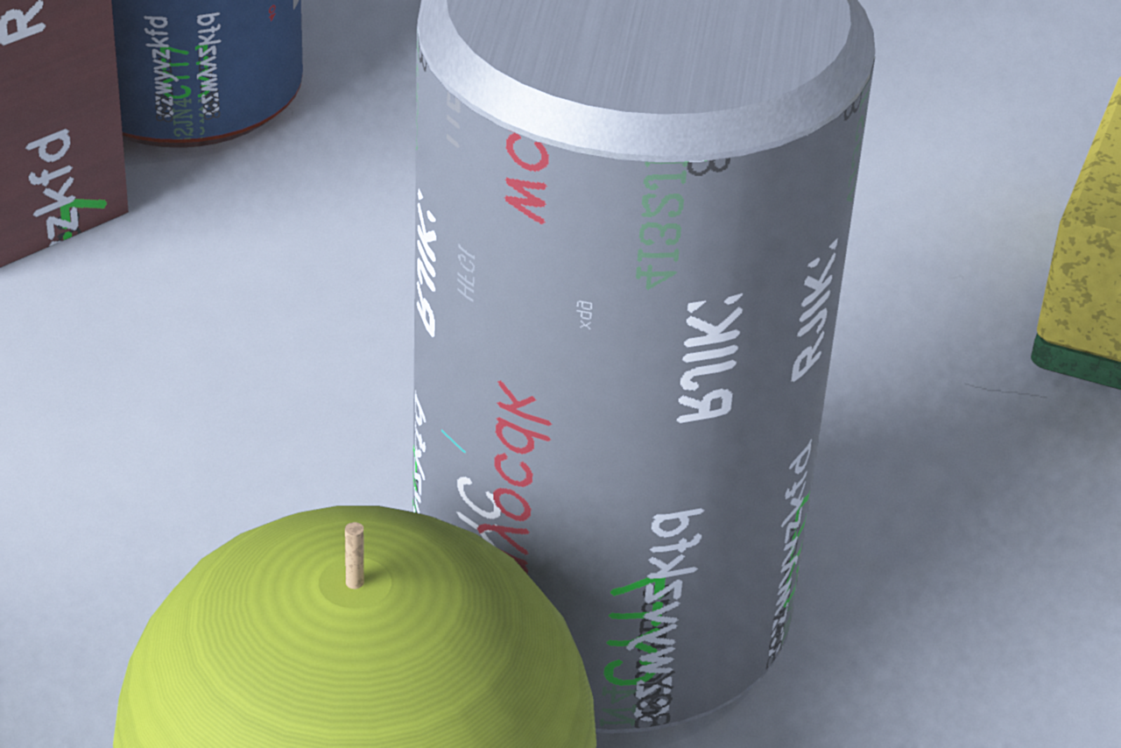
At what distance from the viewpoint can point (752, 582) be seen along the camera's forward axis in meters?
0.390

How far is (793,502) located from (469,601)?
0.229 feet

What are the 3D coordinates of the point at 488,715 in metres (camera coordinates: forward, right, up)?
(0.332, -0.010, -0.046)

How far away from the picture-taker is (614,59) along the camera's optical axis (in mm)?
338

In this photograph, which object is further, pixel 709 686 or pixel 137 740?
pixel 709 686

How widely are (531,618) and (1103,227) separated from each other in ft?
0.555

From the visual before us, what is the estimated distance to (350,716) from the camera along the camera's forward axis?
326 millimetres

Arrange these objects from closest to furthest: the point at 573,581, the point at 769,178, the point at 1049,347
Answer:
the point at 769,178 < the point at 573,581 < the point at 1049,347

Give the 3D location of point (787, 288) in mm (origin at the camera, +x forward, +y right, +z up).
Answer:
(352, 33, 12)

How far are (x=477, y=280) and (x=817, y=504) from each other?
0.121 metres

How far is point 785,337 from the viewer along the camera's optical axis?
358 mm

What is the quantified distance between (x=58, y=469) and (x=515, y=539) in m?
0.111

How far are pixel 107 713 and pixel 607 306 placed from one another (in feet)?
0.395

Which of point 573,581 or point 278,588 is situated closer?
point 278,588

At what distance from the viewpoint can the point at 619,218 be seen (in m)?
0.335

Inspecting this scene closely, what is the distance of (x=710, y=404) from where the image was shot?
358 mm

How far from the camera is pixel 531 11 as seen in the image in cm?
34.7

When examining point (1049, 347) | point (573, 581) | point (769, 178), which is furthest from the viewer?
point (1049, 347)

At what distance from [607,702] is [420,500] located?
4.5cm

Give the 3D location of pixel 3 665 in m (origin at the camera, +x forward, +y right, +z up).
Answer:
(0.412, -0.093, -0.049)

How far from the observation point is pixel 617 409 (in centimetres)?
35.6

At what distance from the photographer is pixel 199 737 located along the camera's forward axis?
33.0cm
